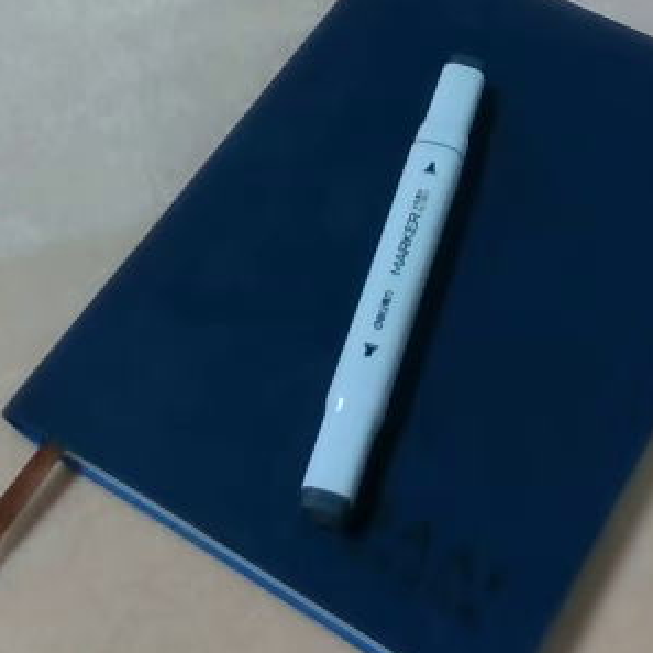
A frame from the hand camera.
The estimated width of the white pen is 15 millimeters.
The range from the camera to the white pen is 357 millimeters.
